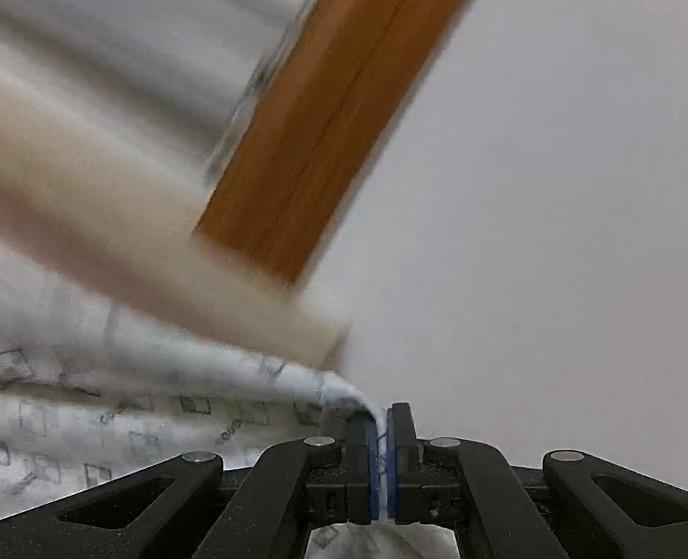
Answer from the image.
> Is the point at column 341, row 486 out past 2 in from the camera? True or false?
True.
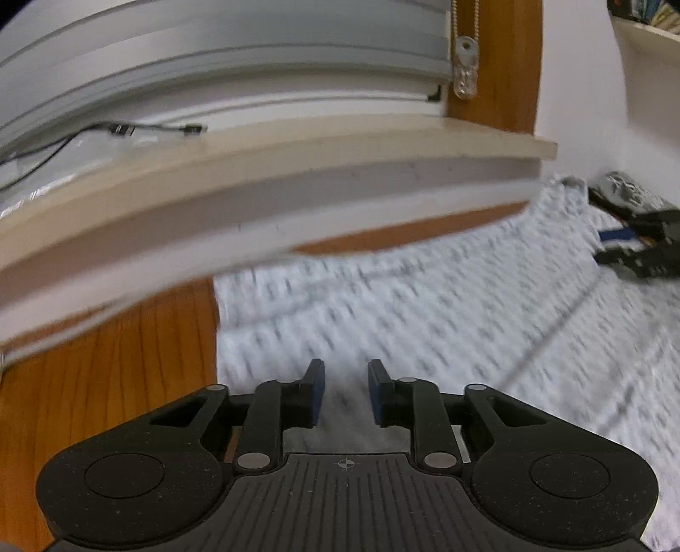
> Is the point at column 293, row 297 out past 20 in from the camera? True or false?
False.
